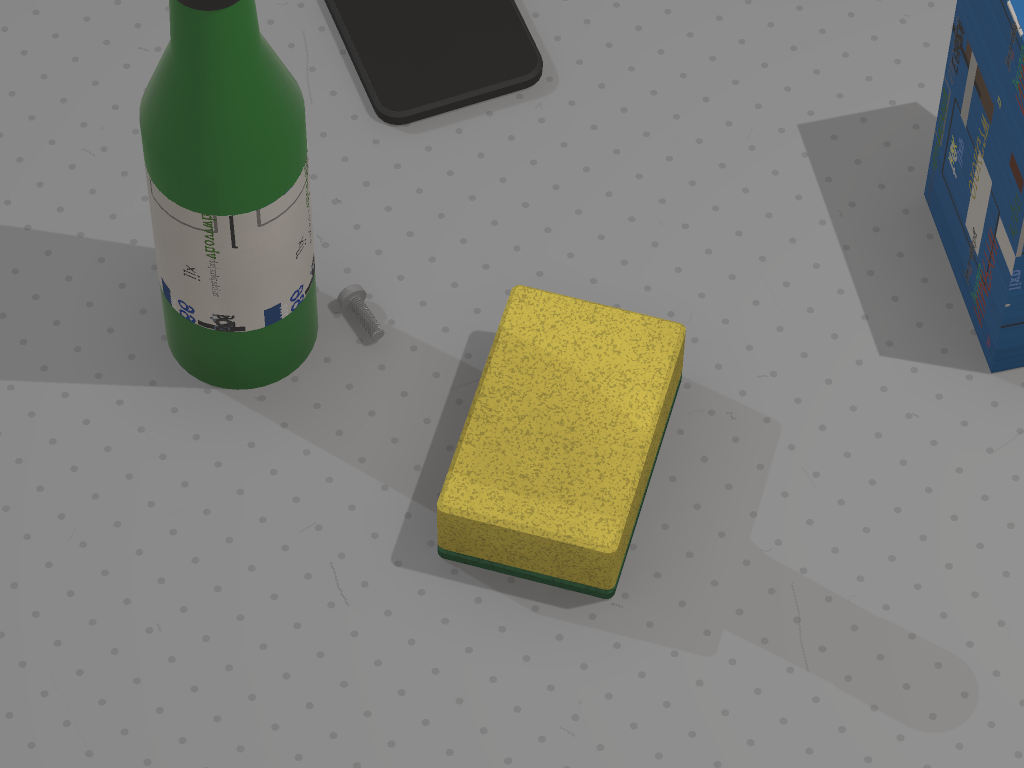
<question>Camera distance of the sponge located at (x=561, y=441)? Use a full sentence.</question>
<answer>In this image, the depth of the sponge located at (x=561, y=441) is roughly 1.39 m.</answer>
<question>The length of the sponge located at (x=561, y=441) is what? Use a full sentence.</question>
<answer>The length of the sponge located at (x=561, y=441) is about 0.11 m.</answer>
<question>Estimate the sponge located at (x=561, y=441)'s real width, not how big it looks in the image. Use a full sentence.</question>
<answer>The sponge located at (x=561, y=441) has a width of 0.07 m.</answer>
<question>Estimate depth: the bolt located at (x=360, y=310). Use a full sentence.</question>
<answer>The bolt located at (x=360, y=310) is at a depth of 1.45 m.</answer>
